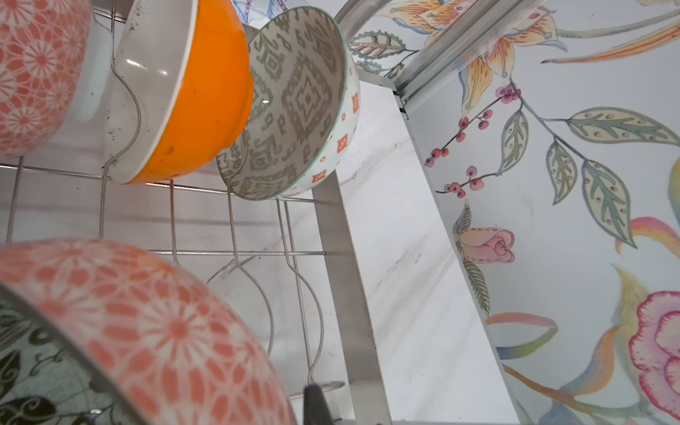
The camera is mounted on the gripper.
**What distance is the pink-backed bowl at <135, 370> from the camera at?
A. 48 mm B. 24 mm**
A.

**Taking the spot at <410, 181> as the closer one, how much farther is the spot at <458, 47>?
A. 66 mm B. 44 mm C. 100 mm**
A.

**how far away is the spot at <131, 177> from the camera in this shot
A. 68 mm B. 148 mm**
B.

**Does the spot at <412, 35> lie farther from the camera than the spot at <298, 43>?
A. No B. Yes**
B.

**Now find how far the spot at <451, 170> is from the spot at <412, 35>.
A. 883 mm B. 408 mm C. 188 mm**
C.

